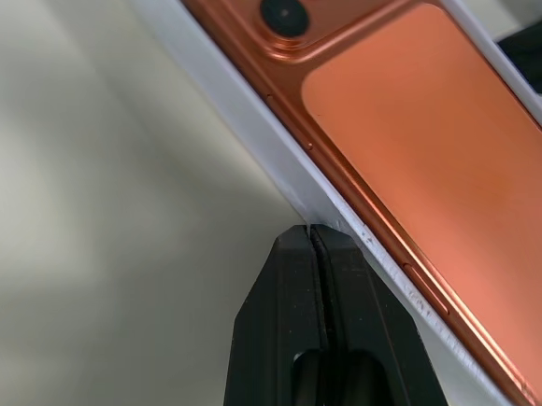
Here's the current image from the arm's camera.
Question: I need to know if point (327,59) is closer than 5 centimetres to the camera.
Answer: No.

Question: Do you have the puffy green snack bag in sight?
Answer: No.

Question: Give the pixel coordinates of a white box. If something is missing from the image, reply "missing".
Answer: (256,138)

